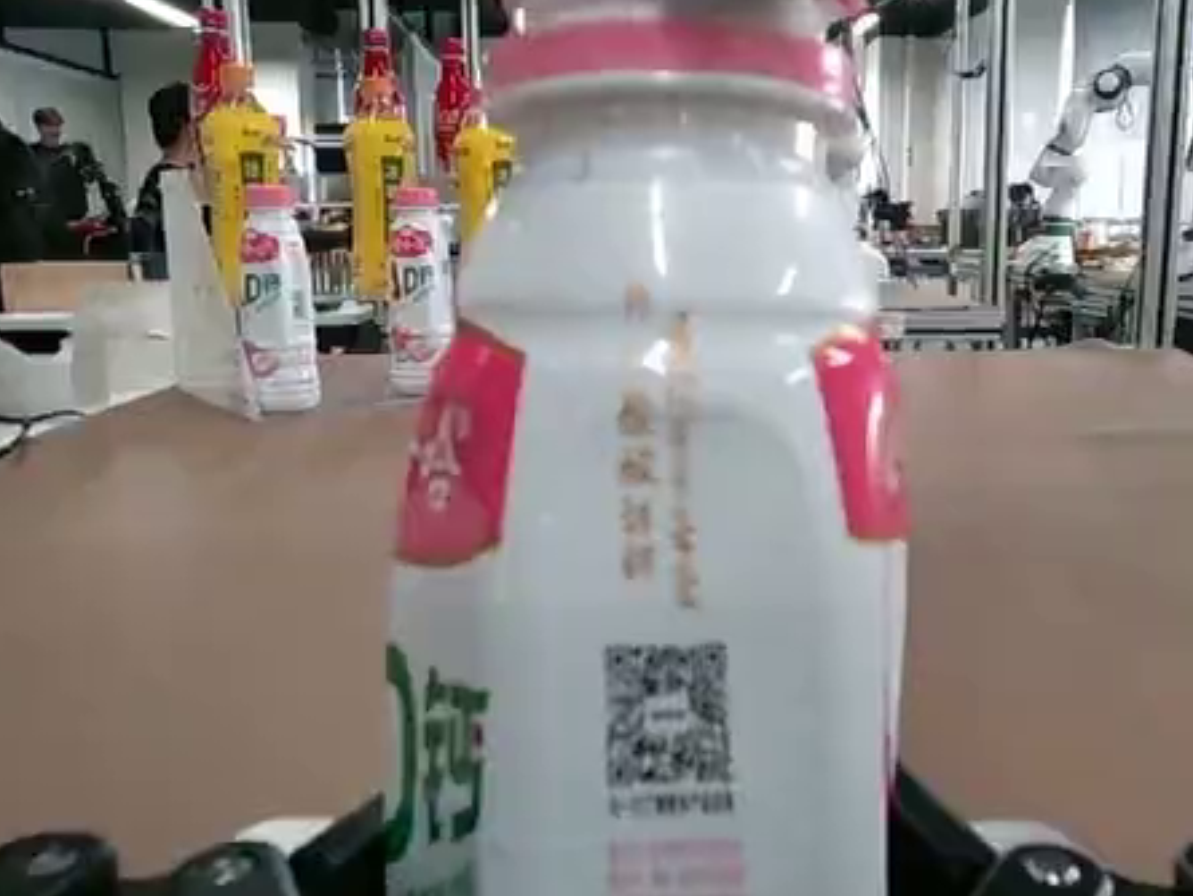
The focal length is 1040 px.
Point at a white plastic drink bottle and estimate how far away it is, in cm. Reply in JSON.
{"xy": [650, 607], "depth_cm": 9.5}
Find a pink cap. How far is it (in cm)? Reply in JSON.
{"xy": [261, 197], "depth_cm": 92.0}
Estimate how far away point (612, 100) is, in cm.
10.0
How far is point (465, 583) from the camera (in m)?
0.096
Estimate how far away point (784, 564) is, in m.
0.097
